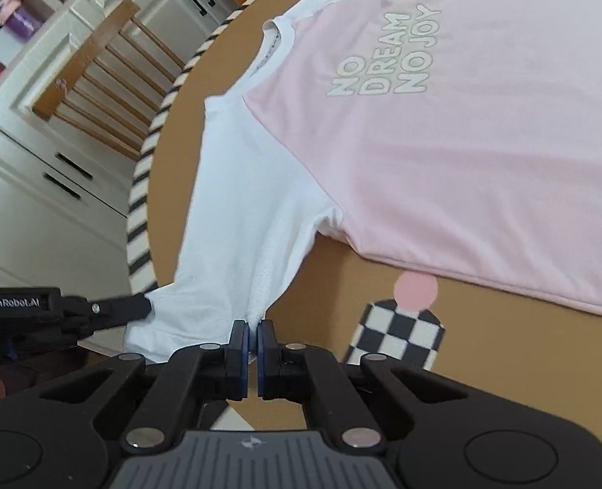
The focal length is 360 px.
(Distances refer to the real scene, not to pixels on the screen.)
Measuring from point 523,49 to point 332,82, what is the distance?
0.619ft

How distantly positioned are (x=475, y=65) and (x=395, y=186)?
14.0 centimetres

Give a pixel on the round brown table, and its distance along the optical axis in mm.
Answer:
(365, 288), 229 mm

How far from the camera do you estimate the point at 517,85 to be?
233mm

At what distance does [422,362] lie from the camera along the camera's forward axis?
0.622 ft

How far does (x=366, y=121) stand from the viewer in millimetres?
289

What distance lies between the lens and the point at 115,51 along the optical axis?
0.850 metres

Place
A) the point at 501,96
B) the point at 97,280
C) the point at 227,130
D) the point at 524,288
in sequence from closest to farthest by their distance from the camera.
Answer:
the point at 524,288
the point at 501,96
the point at 227,130
the point at 97,280

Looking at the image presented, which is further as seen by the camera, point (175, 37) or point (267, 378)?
point (175, 37)

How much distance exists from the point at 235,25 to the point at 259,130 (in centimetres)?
32.8

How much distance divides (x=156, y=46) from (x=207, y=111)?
783 millimetres

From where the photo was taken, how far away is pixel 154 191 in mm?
400

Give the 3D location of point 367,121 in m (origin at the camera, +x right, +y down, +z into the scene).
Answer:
(0.057, -0.100, 0.288)

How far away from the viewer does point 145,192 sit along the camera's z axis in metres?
0.407

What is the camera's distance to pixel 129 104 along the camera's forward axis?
93.5cm

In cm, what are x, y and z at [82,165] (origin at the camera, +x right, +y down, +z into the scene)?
(-62.6, -23.2, 91.5)

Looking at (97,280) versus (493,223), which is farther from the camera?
(97,280)

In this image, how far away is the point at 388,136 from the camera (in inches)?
10.70
